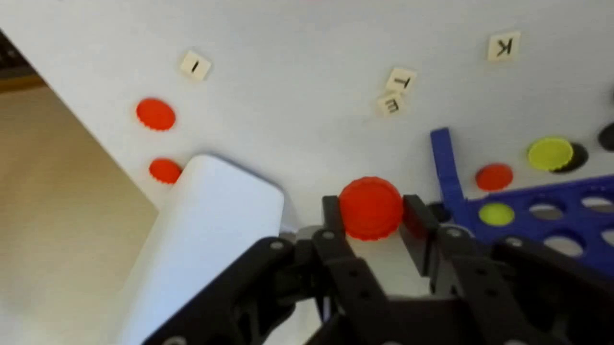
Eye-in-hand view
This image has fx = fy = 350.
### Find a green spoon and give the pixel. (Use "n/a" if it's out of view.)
n/a

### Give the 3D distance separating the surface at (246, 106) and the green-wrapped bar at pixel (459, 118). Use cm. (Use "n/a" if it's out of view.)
n/a

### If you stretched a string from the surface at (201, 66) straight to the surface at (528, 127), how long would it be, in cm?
27.2

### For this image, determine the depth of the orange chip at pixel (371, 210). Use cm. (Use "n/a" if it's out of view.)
16.0

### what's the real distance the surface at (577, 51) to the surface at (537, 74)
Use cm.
2.7

